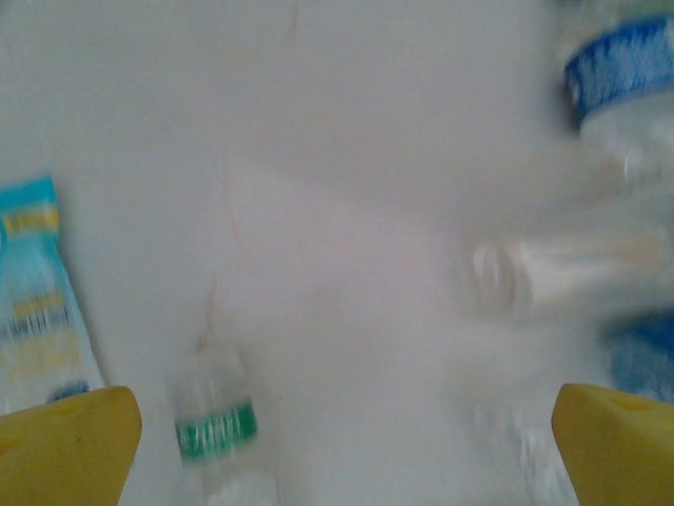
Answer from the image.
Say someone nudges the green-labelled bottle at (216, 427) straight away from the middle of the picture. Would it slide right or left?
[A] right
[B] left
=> B
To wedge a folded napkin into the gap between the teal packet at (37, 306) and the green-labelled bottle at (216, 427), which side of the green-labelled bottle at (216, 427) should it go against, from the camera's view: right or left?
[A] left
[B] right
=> A
